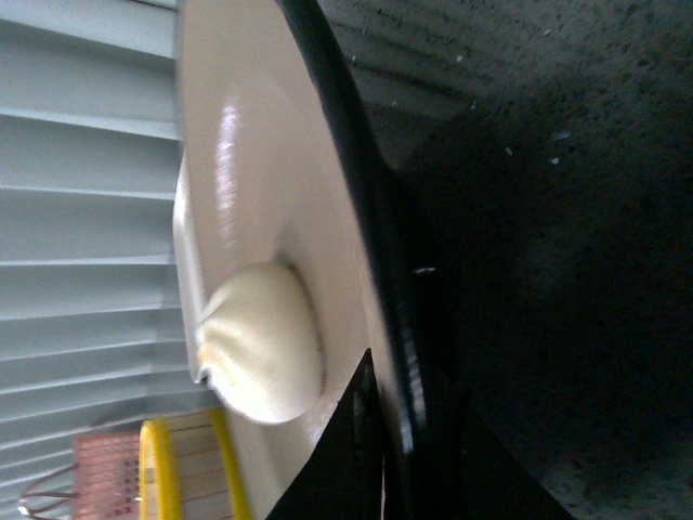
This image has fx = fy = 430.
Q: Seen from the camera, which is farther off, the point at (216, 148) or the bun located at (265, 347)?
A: The point at (216, 148)
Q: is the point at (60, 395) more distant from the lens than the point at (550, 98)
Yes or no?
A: Yes
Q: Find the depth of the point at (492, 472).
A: 6.3cm
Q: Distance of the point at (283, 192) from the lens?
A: 15.9cm
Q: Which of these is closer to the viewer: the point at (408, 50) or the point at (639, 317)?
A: The point at (639, 317)
